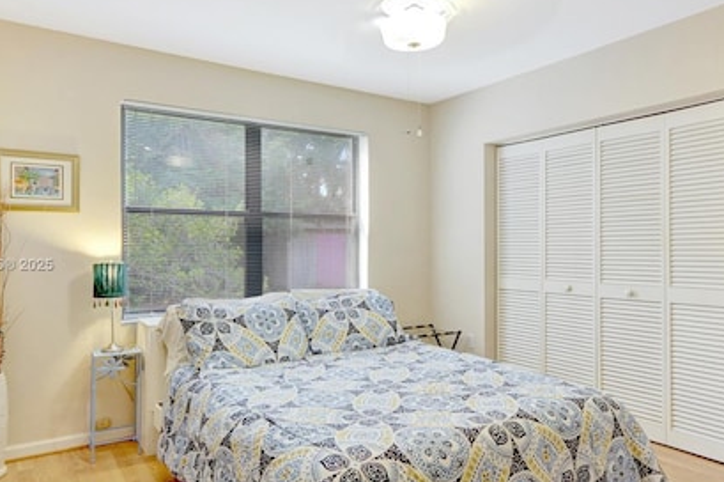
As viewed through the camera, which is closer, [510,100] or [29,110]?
[29,110]

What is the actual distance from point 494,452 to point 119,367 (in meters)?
2.36

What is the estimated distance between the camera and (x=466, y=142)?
4.44 m

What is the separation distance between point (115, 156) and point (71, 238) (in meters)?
0.56

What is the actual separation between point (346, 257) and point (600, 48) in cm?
235

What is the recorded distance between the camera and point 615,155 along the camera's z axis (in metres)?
3.46

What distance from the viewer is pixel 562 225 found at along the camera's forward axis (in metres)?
3.80

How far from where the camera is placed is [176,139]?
3799 millimetres

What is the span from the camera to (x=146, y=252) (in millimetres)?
3648

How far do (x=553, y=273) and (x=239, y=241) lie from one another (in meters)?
2.25

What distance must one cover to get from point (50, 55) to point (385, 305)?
2.46 m

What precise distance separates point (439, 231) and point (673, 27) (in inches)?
89.1

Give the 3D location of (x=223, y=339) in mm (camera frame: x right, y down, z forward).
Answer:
(-712, 516, 2885)

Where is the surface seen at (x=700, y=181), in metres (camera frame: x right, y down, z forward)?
(1.91, -0.33, 3.01)

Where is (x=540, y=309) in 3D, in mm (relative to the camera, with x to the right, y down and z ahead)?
(1320, 505, 3954)

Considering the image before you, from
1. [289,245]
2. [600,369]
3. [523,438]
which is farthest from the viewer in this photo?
[289,245]

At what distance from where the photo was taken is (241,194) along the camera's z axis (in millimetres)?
4011

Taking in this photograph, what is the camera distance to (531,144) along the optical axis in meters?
4.05

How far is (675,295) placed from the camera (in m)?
3.12

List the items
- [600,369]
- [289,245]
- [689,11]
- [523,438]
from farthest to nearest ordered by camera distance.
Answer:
1. [289,245]
2. [600,369]
3. [689,11]
4. [523,438]

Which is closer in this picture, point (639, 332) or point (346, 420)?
point (346, 420)

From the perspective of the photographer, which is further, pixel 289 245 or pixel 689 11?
pixel 289 245

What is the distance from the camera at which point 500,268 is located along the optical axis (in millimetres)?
4297
